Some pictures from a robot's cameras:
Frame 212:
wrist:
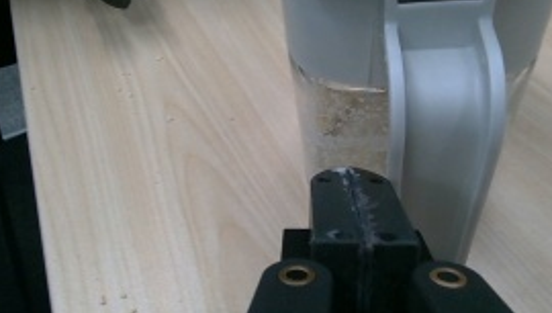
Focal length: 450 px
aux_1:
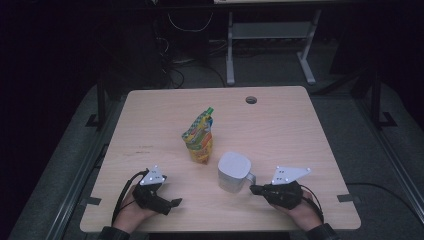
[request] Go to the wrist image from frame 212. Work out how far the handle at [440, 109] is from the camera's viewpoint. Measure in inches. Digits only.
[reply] 4.4
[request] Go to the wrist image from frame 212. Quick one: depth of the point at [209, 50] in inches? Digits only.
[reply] 10.2
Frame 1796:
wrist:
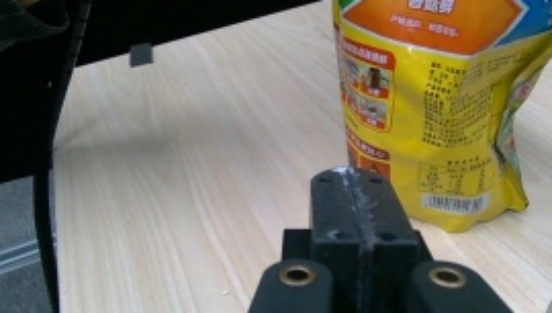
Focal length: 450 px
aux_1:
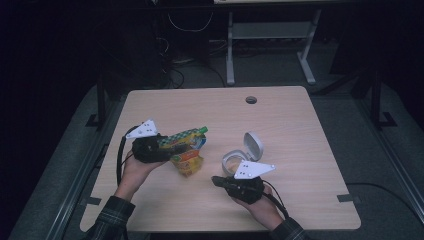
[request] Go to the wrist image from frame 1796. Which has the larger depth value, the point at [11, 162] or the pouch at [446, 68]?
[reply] point at [11, 162]
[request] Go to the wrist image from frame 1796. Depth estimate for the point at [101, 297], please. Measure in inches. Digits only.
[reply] 8.8
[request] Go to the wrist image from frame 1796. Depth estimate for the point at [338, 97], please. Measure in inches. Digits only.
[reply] 13.4
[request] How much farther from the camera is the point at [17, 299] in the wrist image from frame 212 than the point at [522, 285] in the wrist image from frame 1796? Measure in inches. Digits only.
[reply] 3.1
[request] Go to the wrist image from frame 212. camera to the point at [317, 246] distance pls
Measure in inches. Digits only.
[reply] 3.0
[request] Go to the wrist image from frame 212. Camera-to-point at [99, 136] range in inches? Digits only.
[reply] 8.8
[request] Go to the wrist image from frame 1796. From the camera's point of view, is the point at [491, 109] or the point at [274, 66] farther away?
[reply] point at [274, 66]
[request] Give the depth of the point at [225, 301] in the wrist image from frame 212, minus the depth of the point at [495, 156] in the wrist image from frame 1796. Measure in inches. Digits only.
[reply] -1.7
